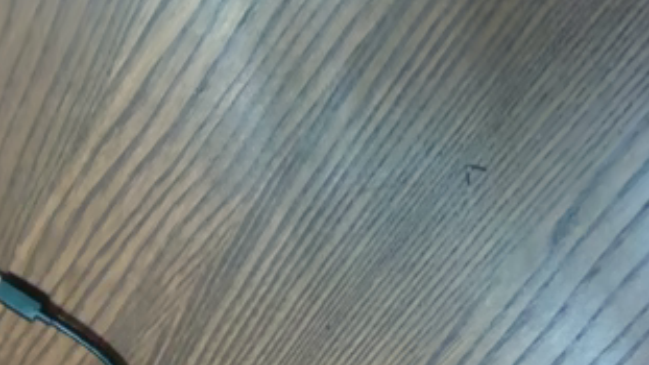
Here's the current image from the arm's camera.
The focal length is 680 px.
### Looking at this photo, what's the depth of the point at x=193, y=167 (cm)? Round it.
27 cm

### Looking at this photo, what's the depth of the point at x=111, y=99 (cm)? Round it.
26 cm

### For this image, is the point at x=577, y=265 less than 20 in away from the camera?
yes

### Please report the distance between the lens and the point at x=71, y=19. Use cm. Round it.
25 cm

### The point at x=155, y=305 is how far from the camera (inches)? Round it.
11 in

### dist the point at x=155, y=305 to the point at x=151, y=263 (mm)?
20 mm

